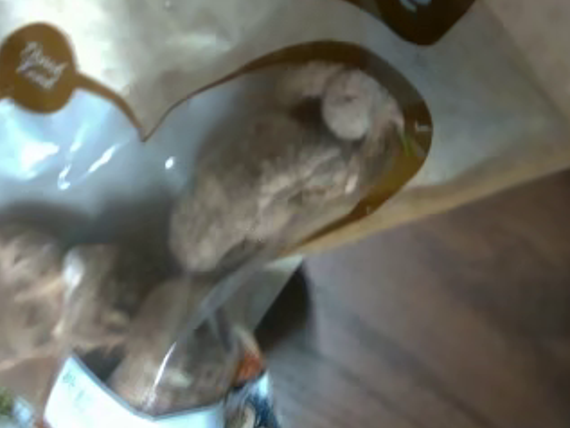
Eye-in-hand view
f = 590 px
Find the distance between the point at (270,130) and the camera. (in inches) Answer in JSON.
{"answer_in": 5.5}
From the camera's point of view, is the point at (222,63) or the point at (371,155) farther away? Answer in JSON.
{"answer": "point at (222,63)"}
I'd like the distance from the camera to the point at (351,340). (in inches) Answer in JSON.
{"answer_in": 7.4}
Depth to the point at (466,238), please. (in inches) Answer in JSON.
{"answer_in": 7.0}
